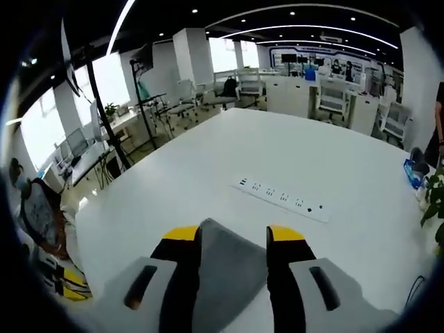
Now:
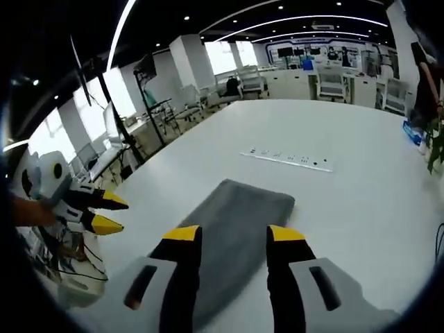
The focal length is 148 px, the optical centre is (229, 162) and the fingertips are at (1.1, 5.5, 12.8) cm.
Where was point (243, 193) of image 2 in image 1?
[228, 240]
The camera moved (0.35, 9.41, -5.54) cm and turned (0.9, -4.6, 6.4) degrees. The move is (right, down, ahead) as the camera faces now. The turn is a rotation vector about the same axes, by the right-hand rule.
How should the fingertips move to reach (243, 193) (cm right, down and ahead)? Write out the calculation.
Same point in image 1: (228, 240)
Lens distortion: too large to triangulate
Depth by eye ≈ 31.4 cm
Right of the camera ≈ 3.1 cm
Down from the camera ≈ 6.7 cm
Offset = (right, down, depth) - fingertips = (3.1, 6.7, 31.4) - (1.1, 5.5, 12.8) = (2.0, 1.2, 18.6) cm
Between the fingers? no
